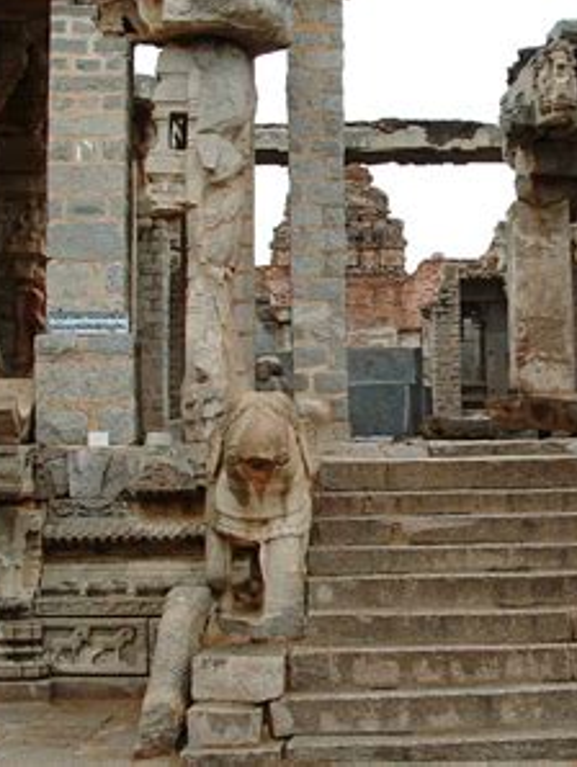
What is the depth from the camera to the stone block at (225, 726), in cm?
589.1
